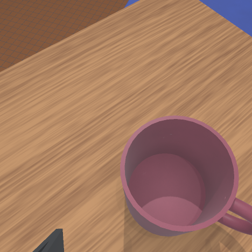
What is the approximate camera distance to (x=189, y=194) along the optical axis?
0.700 ft

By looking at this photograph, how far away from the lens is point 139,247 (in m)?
0.199

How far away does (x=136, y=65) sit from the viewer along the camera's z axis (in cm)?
29.2

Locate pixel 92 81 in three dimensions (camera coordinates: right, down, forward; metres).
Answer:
(-0.040, -0.054, 0.283)

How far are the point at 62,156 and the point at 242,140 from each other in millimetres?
189

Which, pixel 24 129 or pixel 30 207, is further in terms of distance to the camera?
pixel 24 129

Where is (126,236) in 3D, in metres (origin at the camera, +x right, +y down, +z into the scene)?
(0.001, 0.096, 0.204)

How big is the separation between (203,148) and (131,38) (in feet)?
0.639

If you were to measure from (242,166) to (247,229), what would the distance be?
0.244 ft

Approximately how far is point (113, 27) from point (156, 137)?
201 millimetres

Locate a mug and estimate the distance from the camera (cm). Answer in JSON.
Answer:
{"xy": [184, 179], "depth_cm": 22.0}

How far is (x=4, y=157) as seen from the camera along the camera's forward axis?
0.797ft

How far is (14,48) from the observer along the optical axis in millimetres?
1507

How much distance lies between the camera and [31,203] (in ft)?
0.725

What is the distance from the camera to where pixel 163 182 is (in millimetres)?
220

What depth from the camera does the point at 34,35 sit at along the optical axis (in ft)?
5.110

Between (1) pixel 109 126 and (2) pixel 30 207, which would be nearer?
(2) pixel 30 207
